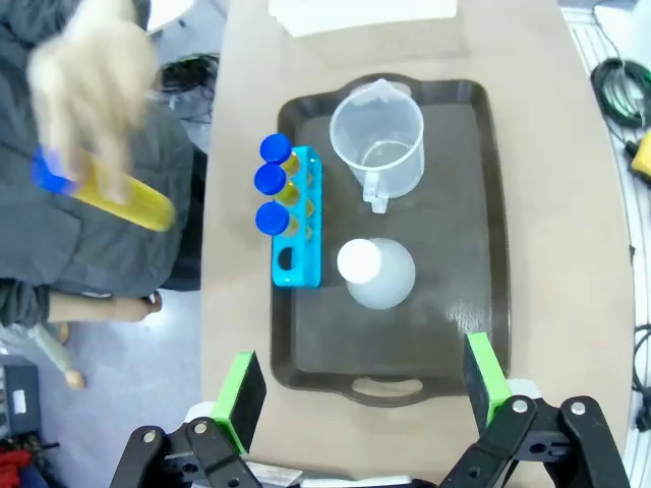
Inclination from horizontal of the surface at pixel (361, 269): 3 deg
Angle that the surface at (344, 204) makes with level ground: 1 deg
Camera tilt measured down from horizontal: 71 deg
